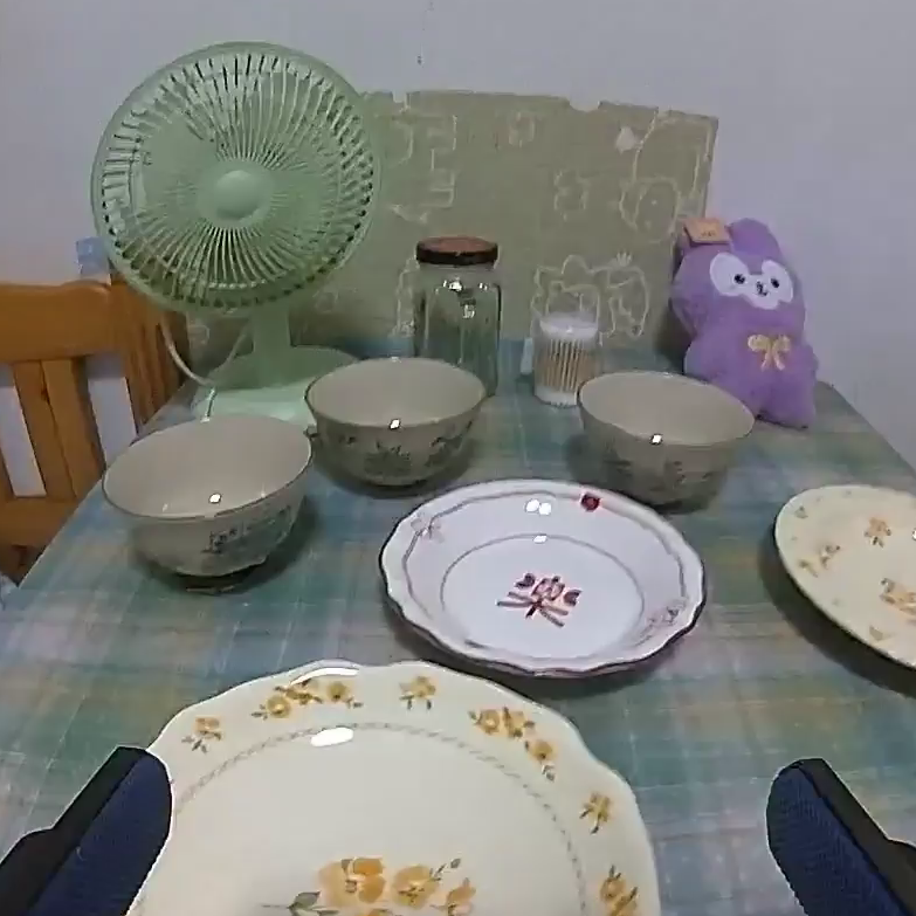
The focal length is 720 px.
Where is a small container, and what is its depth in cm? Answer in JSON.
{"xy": [460, 293], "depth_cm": 58.8}
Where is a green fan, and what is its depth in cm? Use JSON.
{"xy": [233, 171], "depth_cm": 42.9}
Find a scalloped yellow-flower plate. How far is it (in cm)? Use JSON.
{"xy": [896, 567], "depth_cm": 43.9}
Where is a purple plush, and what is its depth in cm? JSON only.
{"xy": [739, 309], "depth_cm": 61.2}
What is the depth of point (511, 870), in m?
0.26
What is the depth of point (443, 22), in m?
0.56
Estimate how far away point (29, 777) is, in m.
0.29
